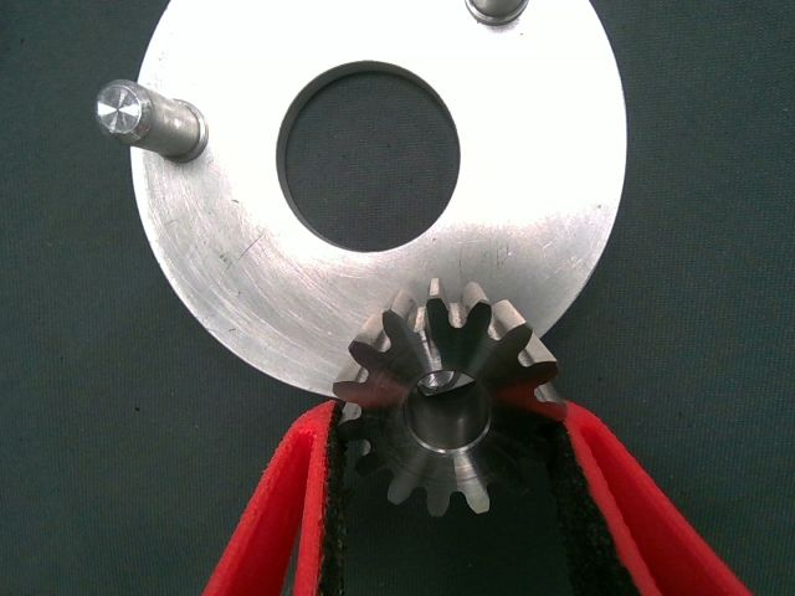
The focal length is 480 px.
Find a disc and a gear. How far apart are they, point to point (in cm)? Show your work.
Disc: pixel (528, 87), depth ≈ 12.4 cm
Gear: pixel (470, 428), depth ≈ 8.9 cm
Offset across the image ≈ 8.3 cm
Depth offset = 12.4 - 8.9 = 3.5 cm
Total distance = √(offset across the image² + depth offset²) = √(8.3² + 3.5²) = 9.0 cm
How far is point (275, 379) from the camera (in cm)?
14.7
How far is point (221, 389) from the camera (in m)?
0.149
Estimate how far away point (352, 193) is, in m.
0.137
